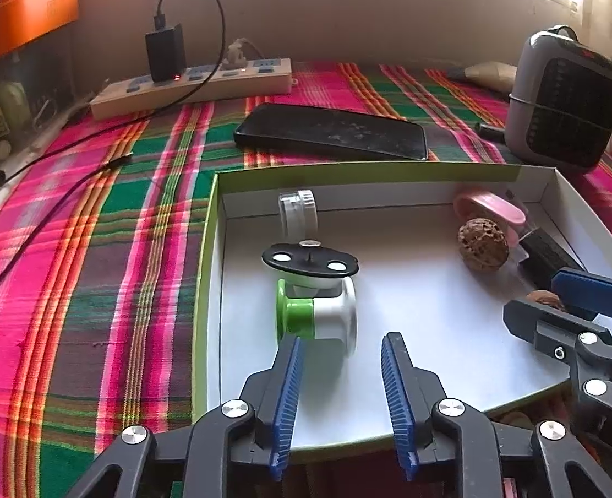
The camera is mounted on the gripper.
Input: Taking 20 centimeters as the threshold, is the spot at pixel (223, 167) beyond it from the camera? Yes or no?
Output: Yes.
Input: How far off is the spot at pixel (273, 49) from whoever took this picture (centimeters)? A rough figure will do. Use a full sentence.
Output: The camera is separated from the spot at pixel (273, 49) by 46 centimeters.
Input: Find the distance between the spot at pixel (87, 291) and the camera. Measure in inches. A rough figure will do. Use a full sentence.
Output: The spot at pixel (87, 291) appears at a camera distance of 7 inches.
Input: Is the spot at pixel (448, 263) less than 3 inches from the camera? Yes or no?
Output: No.
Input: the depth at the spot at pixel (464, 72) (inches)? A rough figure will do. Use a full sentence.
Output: The camera sees the spot at pixel (464, 72) at a depth of 17 inches.
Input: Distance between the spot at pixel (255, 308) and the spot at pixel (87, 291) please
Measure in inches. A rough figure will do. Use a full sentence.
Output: The straight-line distance between the spot at pixel (255, 308) and the spot at pixel (87, 291) is 4 inches.
